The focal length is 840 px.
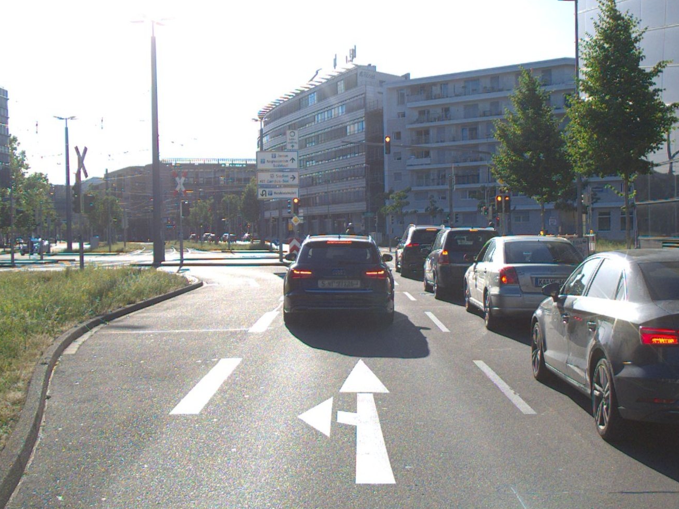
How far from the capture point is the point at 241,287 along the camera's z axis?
23.9 meters

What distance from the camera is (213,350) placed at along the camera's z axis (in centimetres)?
1074

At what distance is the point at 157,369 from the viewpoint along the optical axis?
9523mm

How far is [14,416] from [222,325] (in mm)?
7090

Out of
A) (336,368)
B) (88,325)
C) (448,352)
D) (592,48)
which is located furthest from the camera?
(592,48)

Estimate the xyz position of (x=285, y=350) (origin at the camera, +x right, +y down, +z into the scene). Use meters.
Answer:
(-0.70, 1.17, 10.77)

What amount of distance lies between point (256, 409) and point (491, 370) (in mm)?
3066

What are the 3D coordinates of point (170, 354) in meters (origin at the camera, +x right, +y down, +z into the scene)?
(-2.10, 1.18, 10.55)

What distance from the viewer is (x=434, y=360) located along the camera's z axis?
9.91 m

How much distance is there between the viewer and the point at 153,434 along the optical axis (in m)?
6.34

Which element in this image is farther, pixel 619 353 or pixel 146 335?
pixel 146 335

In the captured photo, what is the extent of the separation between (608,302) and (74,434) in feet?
14.4

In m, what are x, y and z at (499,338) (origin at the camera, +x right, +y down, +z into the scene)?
(2.31, 1.16, 12.10)

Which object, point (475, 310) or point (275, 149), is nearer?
point (475, 310)

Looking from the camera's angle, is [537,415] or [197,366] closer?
[537,415]

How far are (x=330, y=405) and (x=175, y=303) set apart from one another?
11.8 meters

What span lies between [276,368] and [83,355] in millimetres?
2711

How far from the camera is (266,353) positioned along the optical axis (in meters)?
10.4

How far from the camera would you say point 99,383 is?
870cm

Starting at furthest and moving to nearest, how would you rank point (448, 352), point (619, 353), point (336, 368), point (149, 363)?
point (448, 352) > point (149, 363) > point (336, 368) > point (619, 353)

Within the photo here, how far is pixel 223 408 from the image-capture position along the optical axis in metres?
7.27

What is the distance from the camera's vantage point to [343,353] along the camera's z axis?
34.3 feet

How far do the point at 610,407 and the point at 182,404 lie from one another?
3634 millimetres
